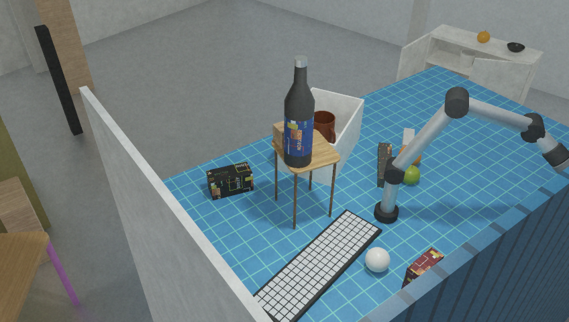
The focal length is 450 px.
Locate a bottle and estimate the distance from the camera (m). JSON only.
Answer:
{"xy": [298, 118], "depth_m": 1.104}

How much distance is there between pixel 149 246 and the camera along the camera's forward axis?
1221 millimetres

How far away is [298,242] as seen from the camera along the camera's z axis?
1.310 meters

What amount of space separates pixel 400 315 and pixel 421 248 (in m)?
0.851

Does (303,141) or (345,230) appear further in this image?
(345,230)

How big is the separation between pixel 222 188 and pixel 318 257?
38.5 centimetres

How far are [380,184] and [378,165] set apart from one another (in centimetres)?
7.2

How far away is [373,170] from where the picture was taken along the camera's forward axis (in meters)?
1.564

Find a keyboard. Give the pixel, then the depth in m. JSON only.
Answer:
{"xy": [316, 267], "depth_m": 1.219}

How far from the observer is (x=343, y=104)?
1.642 metres

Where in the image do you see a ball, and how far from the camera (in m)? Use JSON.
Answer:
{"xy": [377, 259], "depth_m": 1.190}

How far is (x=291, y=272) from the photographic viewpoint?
1.208m

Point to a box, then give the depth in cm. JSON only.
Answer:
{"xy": [229, 180], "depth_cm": 141.6}

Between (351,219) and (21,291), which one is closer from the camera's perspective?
(351,219)

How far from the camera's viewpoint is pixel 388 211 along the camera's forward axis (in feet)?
4.435

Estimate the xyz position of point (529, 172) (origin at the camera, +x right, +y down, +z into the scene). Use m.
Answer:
(0.843, 0.040, 1.559)

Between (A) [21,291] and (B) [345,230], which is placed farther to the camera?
(A) [21,291]

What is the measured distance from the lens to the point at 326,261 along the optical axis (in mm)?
1237

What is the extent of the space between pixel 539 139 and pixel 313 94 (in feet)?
2.544

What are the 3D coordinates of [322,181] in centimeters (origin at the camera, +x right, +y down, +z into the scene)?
(12.6, 6.8, 150.0)

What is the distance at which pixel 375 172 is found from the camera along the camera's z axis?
1553mm
